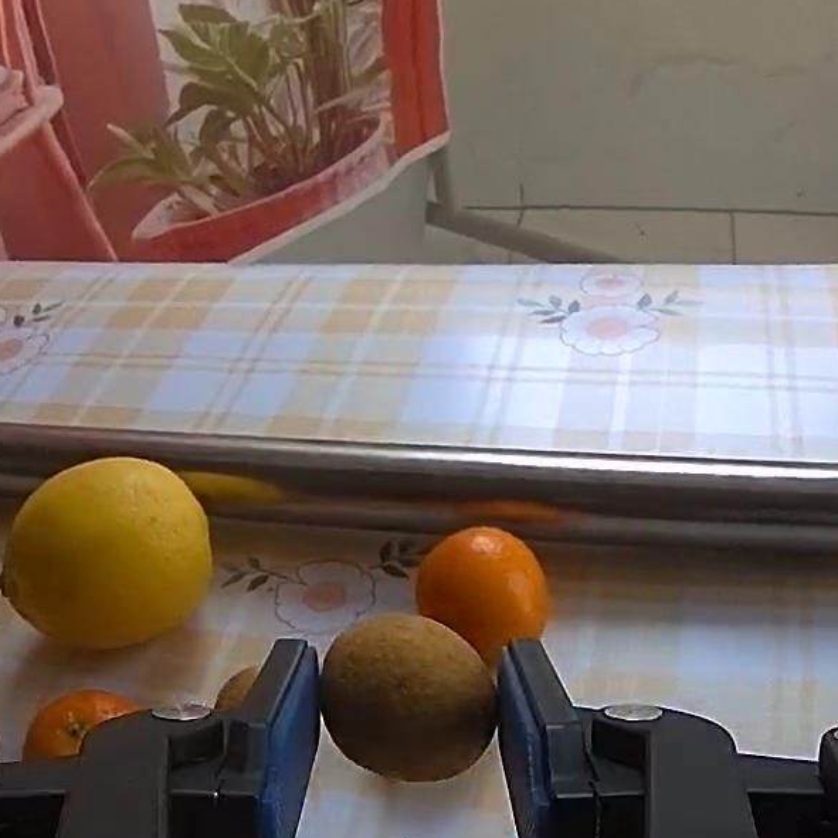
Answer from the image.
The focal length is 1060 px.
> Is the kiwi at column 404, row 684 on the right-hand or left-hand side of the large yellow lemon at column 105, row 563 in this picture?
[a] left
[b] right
b
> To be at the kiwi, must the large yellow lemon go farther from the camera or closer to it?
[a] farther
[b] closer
b
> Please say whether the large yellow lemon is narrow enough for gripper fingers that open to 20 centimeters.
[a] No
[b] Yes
b
